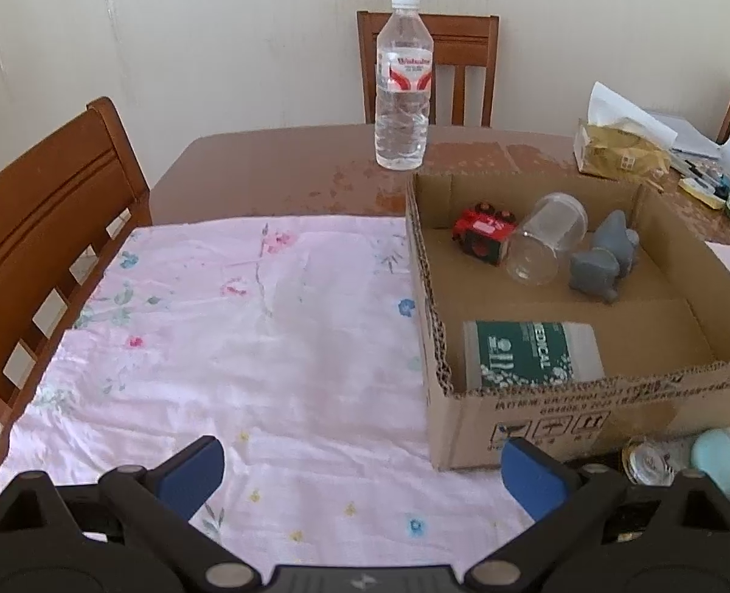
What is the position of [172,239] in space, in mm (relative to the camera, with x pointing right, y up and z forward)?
(-197, 61, 435)

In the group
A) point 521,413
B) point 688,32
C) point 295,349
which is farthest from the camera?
point 688,32

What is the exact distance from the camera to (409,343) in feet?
1.056

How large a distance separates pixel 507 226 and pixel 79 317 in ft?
1.266

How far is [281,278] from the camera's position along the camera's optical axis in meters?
0.379

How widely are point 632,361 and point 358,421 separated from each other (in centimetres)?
20.1

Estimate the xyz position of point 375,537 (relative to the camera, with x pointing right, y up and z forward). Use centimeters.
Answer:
(0.6, -12.8, 21.7)

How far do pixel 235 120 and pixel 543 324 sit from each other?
1.248 metres

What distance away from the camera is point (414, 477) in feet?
0.799

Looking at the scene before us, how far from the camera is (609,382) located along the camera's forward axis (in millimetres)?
196

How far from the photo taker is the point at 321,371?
30.2 centimetres

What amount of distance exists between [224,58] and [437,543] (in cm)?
130.9

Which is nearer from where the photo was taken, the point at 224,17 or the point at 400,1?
the point at 400,1

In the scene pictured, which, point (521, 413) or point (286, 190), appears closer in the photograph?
point (521, 413)

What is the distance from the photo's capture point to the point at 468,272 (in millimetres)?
367

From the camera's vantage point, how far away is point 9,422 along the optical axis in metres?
0.265

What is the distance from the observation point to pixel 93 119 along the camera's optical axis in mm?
470
